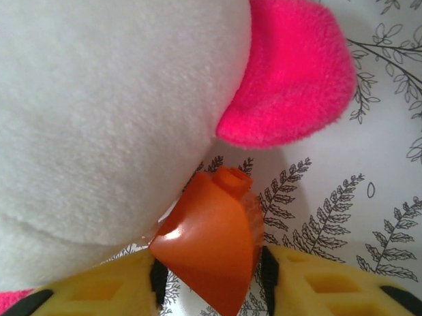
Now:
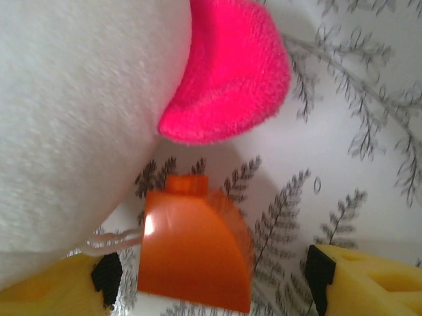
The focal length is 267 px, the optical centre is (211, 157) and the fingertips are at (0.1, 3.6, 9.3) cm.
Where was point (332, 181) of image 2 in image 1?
[387, 187]
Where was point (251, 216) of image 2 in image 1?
[298, 218]
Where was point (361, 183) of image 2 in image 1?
[421, 190]
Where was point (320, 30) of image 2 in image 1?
[378, 29]
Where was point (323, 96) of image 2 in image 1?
[380, 96]
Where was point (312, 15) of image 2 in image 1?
[370, 13]
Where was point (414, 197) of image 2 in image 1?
out of view
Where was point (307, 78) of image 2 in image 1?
[362, 78]
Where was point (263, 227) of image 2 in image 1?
[311, 230]
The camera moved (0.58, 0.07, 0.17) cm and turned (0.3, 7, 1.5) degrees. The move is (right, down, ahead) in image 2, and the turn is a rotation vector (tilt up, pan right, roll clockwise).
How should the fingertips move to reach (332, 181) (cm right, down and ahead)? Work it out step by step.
Match in image 1: (387, 187)
Lens distortion: small, but the point shifts too little to triangulate reliably
Depth by eye ~ 9.4 cm
Right of the camera = (x - centre x) * depth / focal length = (332 - 211) * 9.4 / 267 = 4.3 cm
Down from the camera = (y - centre y) * depth / focal length = (181 - 157) * 9.4 / 267 = 0.8 cm
Offset = (right, down, depth) - fingertips = (4.3, 0.8, 9.4) - (0.1, 3.6, 9.3) = (4.2, -2.8, 0.1) cm
Between the fingers? no
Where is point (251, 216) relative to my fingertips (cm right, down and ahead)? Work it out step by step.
Match in image 1: (298, 218)
Lens distortion: small
Without the rotation = (298, 218) rotated by (-0.3, -7, -1.5) degrees = (265, 216)
Disparity in x = 265 - 251 = 14 px
Pixels from centre = 265 - 211 = 54 px
Depth = (focal length * move right - pixels from centre * move ahead) / disparity = (267 * 0.58 - 54 * 0.17) / 14 = (154.86 - 9.18) / 14 = 145.68 / 14 = 10.4 cm
Right of the camera = (x - centre x) * depth / focal length = (251 - 211) * 10.4 / 267 = 1.6 cm
Down from the camera = (y - centre y) * depth / focal length = (216 - 157) * 10.4 / 267 = 2.3 cm
Offset = (right, down, depth) - fingertips = (1.6, 2.3, 10.4) - (0.1, 3.6, 9.3) = (1.5, -1.3, 1.1) cm
Between the fingers? maybe
